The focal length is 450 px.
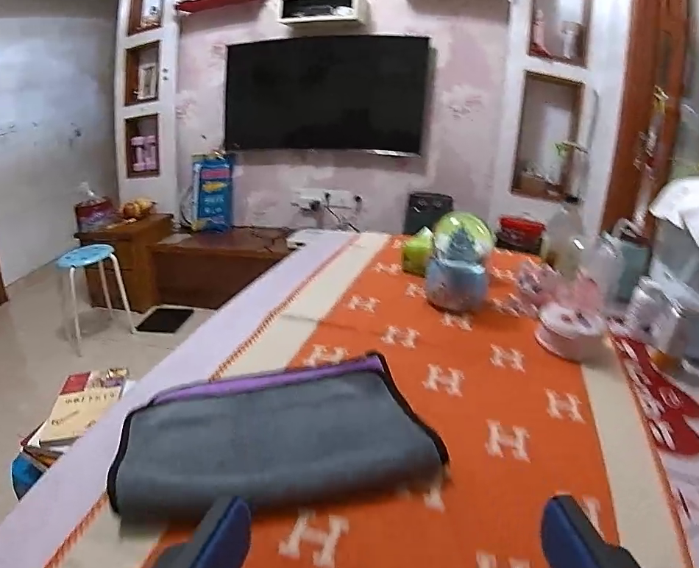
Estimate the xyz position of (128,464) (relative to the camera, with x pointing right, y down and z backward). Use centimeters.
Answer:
(-20.1, 14.8, -34.2)

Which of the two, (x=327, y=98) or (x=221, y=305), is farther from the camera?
(x=221, y=305)

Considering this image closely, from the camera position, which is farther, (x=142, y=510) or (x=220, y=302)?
(x=220, y=302)

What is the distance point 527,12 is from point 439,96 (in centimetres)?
63.8

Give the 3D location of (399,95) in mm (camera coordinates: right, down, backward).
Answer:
(226, -959, -2116)

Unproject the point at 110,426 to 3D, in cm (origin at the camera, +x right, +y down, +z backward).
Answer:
(-26.8, 14.1, -42.7)

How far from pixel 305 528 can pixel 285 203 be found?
2.336 meters

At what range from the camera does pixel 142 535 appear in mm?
298

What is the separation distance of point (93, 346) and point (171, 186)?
1.060 metres

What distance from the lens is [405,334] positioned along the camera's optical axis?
2.054 ft

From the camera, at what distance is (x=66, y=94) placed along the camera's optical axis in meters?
2.987

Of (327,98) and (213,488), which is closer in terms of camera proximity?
(213,488)

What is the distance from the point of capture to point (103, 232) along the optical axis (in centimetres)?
228.4

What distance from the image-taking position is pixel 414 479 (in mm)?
361

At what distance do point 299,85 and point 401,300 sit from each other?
188.4cm

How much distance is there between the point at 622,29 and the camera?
5.208ft

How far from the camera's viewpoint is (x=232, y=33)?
2.248 meters

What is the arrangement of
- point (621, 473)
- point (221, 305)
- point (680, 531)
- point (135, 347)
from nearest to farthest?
point (680, 531)
point (621, 473)
point (135, 347)
point (221, 305)

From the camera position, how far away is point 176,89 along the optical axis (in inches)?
95.53

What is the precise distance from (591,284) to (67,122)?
397.4 centimetres

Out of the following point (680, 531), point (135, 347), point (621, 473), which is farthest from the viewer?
point (135, 347)

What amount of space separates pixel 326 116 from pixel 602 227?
1.441m

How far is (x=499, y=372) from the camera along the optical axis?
1.768ft
